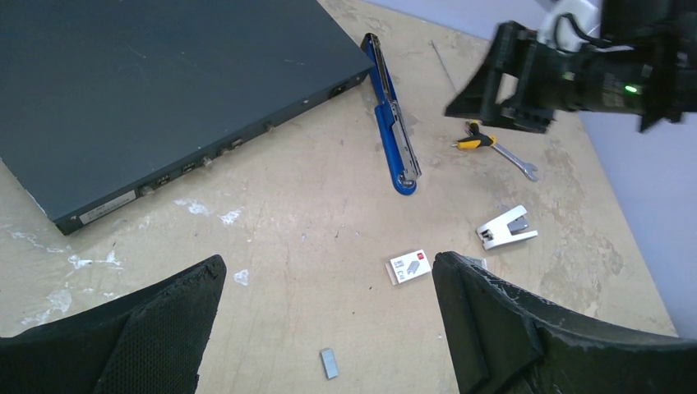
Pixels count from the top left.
Prompt: How far does the small white stapler sit to either side of the jaws? No need to be exact. Spell it out.
Response: right by nine inches

Prompt: What's the fingertip-to-target distance if the target is the small white box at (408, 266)? No need to be exact. Spell it out.
Response: twelve inches

Prompt: How much more forward travel do the fingers need to be level with the small white stapler? No need to be exact. Spell it out.
Response: nine inches

